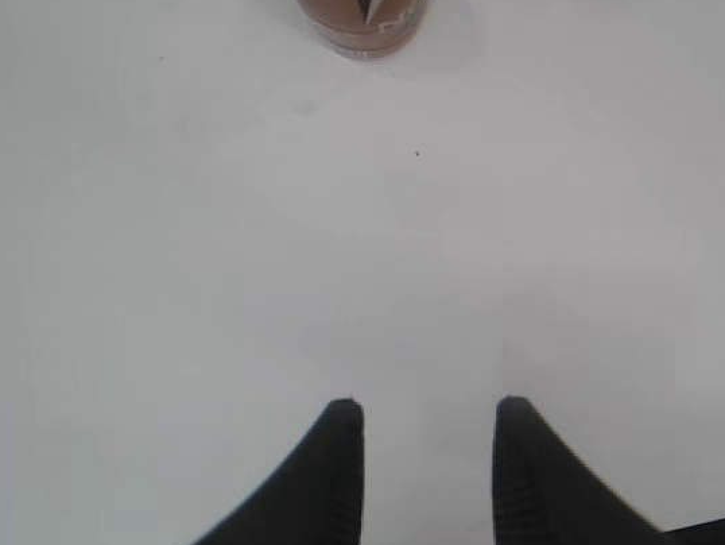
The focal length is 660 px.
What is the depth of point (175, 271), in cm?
34.9
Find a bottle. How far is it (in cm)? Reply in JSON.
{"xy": [367, 11], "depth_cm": 25.2}
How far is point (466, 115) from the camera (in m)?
0.339
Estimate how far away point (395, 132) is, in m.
0.340
